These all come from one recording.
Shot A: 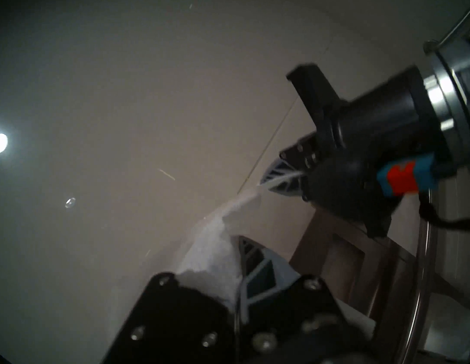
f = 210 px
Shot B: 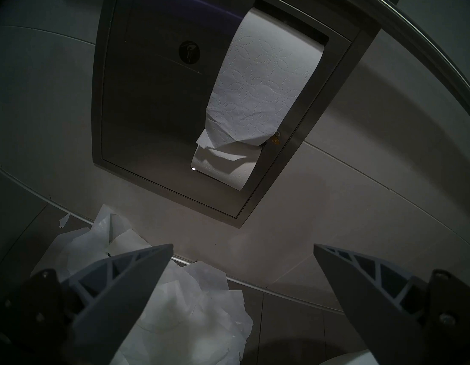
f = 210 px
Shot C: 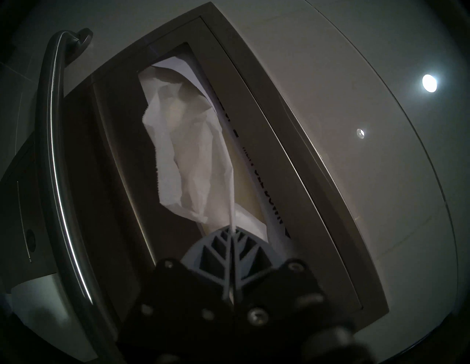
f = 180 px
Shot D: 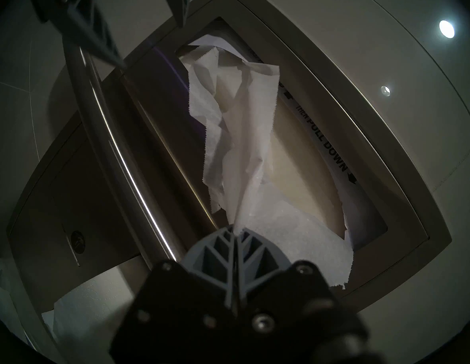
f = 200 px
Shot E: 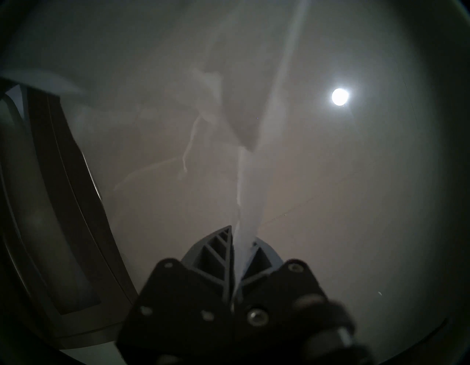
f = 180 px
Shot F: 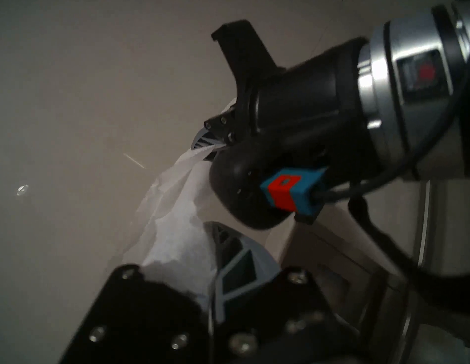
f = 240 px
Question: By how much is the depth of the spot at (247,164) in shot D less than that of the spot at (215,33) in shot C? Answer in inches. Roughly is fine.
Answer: 3 inches.

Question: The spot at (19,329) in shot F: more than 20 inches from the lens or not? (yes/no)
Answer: No.

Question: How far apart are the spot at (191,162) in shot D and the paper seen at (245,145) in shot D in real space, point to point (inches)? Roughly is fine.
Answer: Roughly 4 inches.

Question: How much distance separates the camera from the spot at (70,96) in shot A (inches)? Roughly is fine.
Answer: Roughly 13 inches.

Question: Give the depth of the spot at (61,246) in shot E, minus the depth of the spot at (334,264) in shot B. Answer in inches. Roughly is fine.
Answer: 4 inches.

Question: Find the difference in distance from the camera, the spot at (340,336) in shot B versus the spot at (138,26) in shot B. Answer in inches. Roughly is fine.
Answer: Roughly 17 inches.

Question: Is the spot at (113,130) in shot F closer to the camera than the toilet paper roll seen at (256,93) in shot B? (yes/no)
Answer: No.

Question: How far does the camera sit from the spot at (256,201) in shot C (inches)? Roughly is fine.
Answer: Roughly 7 inches.

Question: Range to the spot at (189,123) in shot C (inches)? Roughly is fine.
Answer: Roughly 7 inches.

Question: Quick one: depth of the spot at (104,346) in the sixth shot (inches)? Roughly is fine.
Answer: Roughly 2 inches.

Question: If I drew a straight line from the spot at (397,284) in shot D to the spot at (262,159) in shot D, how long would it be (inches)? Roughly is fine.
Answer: Roughly 8 inches.

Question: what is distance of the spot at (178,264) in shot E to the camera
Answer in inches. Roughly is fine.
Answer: Roughly 3 inches.

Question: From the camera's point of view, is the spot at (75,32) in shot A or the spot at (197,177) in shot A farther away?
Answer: The spot at (75,32) in shot A.

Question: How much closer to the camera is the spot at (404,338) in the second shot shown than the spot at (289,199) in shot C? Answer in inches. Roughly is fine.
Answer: 5 inches.

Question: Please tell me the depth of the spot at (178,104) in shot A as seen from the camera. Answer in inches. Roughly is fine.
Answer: Roughly 15 inches.

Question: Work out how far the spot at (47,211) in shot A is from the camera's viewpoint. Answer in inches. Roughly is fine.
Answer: Roughly 10 inches.

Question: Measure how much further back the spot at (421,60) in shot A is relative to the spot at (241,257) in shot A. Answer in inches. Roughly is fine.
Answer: Roughly 23 inches.

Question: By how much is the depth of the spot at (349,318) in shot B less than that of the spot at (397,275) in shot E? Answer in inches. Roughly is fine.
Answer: 11 inches.

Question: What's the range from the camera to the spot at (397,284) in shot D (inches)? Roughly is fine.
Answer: Roughly 7 inches.

